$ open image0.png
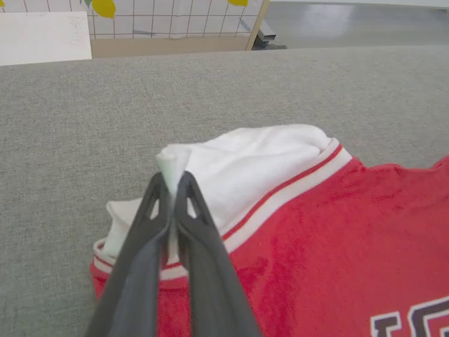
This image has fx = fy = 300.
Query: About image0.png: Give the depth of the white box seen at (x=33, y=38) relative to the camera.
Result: about 54.3cm
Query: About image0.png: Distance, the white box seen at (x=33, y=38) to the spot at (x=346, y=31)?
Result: about 115.7cm
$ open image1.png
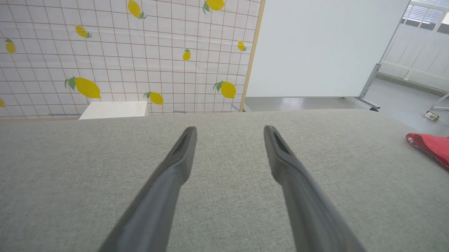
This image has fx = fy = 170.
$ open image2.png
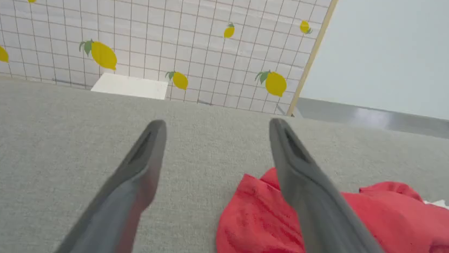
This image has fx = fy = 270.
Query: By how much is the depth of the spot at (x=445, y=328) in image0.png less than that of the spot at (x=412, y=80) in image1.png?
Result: 210.9cm
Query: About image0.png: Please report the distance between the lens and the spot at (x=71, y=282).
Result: about 13.9cm
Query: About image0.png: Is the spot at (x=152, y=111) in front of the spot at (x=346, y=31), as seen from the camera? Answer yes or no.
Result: yes
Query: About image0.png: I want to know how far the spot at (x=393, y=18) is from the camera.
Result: about 133.3cm
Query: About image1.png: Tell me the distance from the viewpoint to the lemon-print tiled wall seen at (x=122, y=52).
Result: about 63.8cm
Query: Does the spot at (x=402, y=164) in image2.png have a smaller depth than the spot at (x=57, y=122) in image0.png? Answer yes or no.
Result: no
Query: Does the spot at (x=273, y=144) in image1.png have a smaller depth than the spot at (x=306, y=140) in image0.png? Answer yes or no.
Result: yes
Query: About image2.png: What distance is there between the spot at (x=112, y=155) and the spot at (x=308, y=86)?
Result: about 103.0cm
